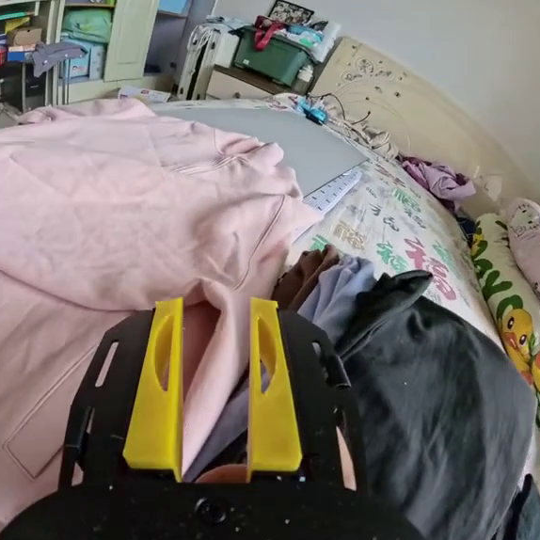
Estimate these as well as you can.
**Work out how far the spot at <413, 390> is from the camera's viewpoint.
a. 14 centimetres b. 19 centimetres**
b

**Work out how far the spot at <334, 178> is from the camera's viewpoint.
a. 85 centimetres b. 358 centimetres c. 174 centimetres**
a

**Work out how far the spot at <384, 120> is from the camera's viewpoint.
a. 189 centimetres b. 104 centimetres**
a

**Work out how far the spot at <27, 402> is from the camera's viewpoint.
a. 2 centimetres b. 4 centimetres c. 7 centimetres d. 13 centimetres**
d

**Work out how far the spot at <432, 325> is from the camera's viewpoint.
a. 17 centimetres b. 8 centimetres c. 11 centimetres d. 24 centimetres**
d

